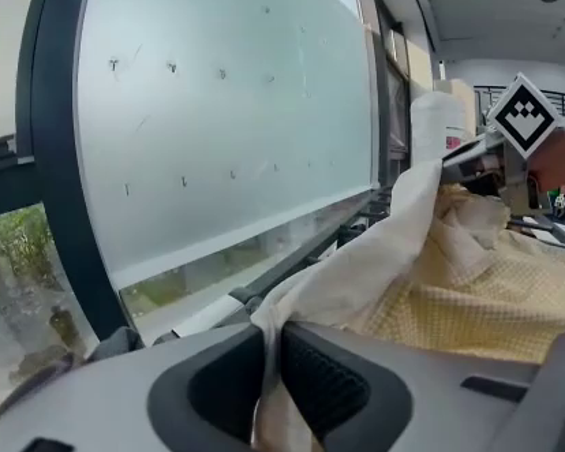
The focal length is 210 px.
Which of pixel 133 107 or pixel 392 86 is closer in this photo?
pixel 133 107

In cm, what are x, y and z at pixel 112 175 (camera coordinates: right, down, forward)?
(-38.6, -11.5, 37.7)

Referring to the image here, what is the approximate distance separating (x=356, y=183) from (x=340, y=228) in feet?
3.563

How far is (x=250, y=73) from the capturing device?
57.0 centimetres

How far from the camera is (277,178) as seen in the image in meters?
0.759

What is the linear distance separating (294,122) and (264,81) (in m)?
0.200

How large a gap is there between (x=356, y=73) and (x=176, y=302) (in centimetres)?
151.1

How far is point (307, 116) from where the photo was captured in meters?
0.812

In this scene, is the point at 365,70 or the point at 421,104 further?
the point at 365,70

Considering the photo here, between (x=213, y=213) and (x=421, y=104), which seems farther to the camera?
(x=421, y=104)

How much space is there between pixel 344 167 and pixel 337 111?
310mm

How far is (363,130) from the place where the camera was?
1.242 metres

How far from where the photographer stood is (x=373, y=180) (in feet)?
4.777

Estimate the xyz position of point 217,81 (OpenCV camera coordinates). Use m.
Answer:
(-0.184, -0.419, 0.503)

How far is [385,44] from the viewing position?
112.5cm

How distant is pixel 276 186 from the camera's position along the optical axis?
761mm

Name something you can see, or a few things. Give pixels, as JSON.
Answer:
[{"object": "cloth", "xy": [493, 286]}]

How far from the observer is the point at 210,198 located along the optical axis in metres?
0.578
